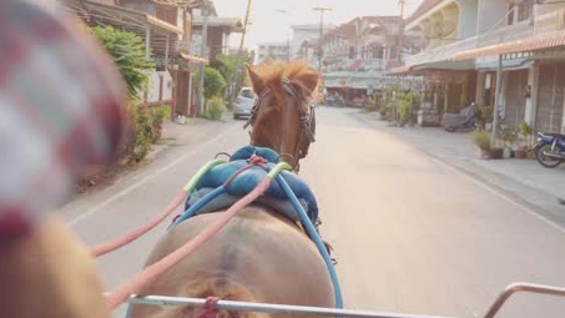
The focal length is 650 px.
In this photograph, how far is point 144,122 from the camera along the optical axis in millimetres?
12930

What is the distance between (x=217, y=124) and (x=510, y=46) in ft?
49.0

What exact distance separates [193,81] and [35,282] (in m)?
32.7

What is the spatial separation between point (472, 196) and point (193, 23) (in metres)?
36.2

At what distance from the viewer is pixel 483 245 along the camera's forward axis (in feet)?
24.9

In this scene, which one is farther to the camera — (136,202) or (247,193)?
(136,202)

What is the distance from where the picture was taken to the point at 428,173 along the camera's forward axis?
542 inches

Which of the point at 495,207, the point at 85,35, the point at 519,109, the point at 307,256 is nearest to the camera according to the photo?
the point at 85,35

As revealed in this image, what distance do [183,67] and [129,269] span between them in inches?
996

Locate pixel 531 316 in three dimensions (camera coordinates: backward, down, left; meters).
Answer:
(-5.21, 1.21, -1.91)

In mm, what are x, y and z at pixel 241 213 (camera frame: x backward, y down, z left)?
(-2660, 223, 169)

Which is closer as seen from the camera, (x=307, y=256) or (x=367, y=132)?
(x=307, y=256)

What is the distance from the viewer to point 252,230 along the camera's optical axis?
8.07ft

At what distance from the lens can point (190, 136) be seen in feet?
67.9

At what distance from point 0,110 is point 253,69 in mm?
4369

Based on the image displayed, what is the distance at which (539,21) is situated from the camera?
17916 millimetres

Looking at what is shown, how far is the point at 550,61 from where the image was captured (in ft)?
67.4

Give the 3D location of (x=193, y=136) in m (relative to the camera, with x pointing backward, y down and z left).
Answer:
(-20.81, -0.72, 2.85)

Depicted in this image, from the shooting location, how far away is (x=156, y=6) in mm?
32034

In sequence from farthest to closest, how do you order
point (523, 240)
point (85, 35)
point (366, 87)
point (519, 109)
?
point (366, 87)
point (519, 109)
point (523, 240)
point (85, 35)

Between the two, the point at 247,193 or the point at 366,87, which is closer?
the point at 247,193

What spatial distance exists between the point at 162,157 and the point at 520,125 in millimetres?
10124

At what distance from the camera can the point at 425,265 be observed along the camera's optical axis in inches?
259
